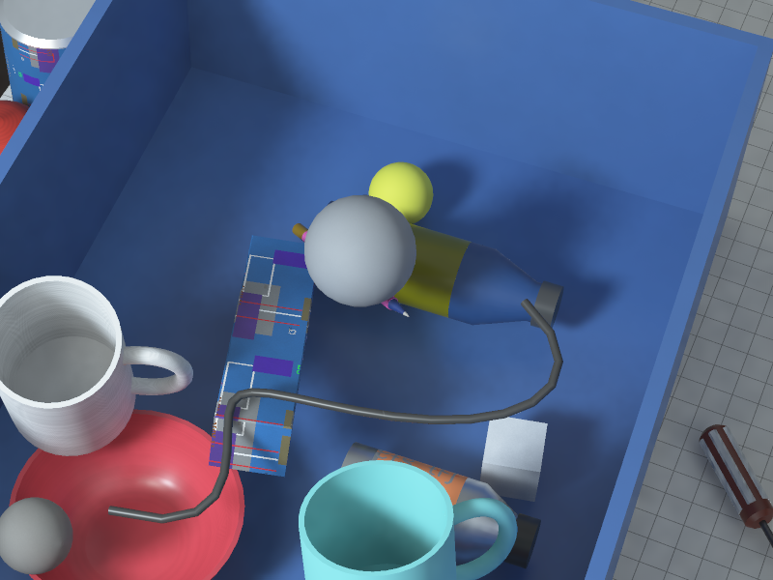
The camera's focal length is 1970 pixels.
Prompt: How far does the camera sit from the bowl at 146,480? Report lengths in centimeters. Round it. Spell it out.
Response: one hundred nineteen centimetres

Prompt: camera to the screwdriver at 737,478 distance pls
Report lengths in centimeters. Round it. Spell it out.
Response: one hundred twenty centimetres

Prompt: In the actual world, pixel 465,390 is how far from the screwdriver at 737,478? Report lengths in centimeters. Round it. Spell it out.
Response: eighteen centimetres

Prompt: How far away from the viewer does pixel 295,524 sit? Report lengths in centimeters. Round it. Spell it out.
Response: one hundred nineteen centimetres

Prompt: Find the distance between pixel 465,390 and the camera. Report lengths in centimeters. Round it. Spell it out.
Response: one hundred twenty-five centimetres

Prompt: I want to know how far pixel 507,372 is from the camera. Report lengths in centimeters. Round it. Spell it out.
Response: one hundred twenty-six centimetres

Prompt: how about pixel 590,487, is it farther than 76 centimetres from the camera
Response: yes

